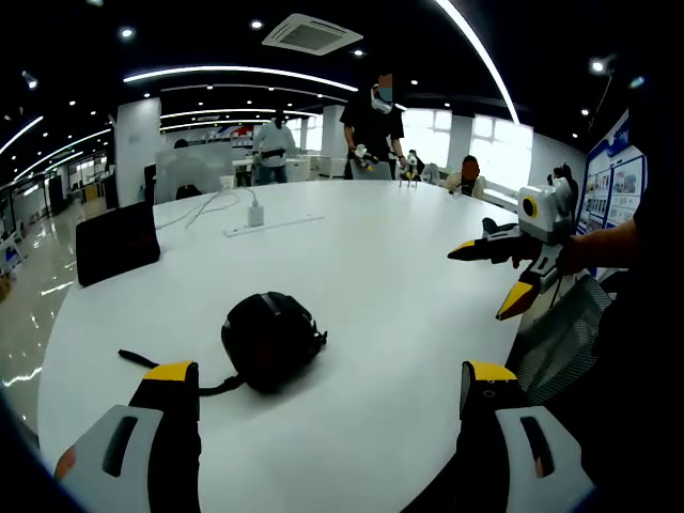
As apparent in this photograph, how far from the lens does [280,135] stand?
2.846 m

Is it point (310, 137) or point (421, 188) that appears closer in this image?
point (421, 188)

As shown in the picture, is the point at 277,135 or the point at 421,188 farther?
the point at 277,135

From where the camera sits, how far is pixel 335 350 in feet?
0.831

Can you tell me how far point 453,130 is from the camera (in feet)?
15.219

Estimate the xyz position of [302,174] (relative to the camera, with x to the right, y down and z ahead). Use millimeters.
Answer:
(-624, -1626, 3990)

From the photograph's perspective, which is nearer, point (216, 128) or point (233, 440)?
point (233, 440)

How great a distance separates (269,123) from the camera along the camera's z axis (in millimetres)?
2747

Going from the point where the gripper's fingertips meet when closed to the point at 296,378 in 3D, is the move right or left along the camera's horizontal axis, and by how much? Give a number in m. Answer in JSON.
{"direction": "left", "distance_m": 0.045}

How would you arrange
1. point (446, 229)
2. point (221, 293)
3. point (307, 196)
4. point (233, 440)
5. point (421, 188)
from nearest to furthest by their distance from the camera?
point (233, 440) → point (221, 293) → point (446, 229) → point (307, 196) → point (421, 188)

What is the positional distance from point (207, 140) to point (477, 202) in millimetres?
6398

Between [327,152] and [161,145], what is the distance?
15.273 feet

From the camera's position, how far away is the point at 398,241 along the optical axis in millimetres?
571

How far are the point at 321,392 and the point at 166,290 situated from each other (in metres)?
0.308

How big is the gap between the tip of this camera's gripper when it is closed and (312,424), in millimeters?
109

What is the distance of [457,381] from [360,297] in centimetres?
19.2

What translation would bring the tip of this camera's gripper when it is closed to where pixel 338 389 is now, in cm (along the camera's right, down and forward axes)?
(-0.2, 7.3, 9.0)

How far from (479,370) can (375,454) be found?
13.3 centimetres

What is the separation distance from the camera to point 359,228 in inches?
24.84

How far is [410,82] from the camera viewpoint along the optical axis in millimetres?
3545

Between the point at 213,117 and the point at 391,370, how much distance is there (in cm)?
723.1

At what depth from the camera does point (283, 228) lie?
0.585 meters

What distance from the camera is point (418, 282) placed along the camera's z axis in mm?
397

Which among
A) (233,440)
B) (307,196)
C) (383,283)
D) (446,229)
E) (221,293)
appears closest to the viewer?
(233,440)

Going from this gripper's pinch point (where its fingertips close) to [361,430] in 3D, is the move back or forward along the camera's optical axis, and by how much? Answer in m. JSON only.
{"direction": "forward", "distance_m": 0.050}

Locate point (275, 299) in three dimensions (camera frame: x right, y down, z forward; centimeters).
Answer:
(-5.4, 3.4, 19.3)

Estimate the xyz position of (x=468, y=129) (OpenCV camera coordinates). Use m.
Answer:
(3.368, -3.356, 4.312)
